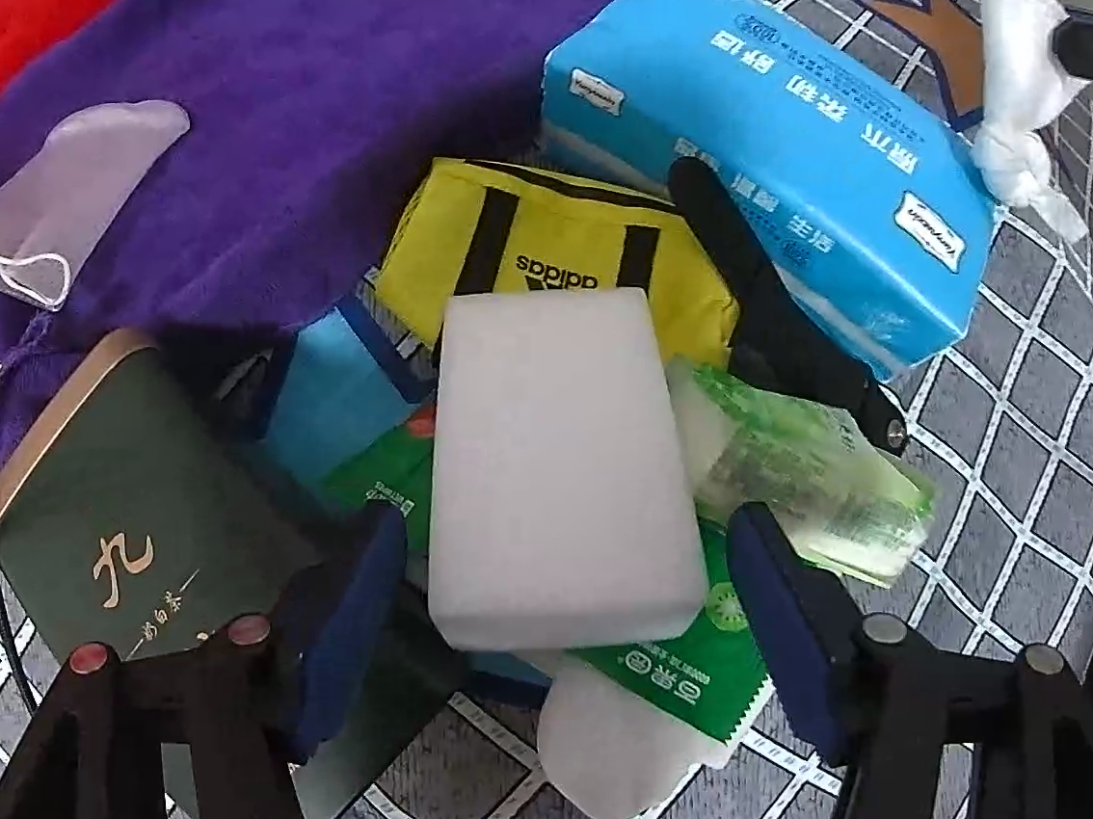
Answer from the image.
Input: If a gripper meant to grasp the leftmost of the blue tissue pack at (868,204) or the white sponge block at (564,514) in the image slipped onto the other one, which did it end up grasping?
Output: The blue tissue pack
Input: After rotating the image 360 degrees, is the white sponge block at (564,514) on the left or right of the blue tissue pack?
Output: Left
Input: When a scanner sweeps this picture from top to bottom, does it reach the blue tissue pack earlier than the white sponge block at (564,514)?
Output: Yes
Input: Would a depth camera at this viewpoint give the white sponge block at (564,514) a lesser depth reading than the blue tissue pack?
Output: Yes
